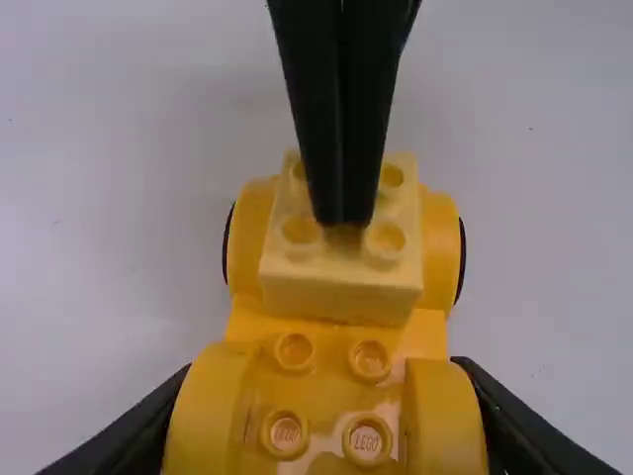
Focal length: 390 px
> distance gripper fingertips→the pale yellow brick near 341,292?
I estimate 3.1 centimetres.
